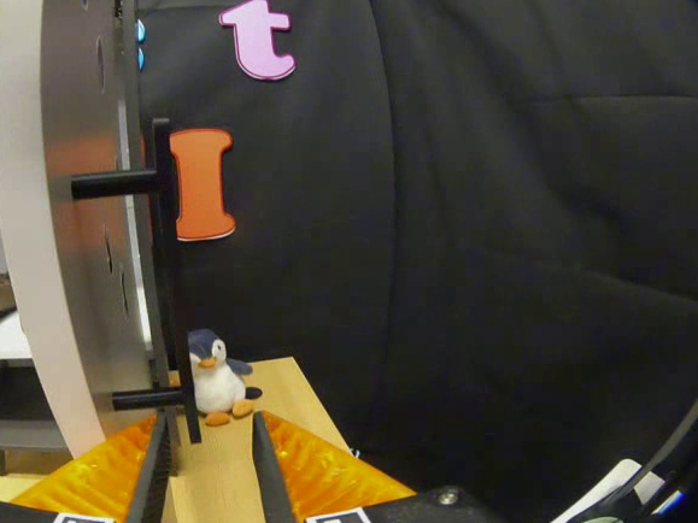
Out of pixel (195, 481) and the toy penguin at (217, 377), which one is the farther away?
The toy penguin at (217, 377)
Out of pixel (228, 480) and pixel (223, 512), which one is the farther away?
Pixel (228, 480)
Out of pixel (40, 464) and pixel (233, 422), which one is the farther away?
Pixel (233, 422)
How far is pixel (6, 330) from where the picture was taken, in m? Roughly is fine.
0.39 m
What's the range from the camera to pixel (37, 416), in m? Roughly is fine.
0.44 m
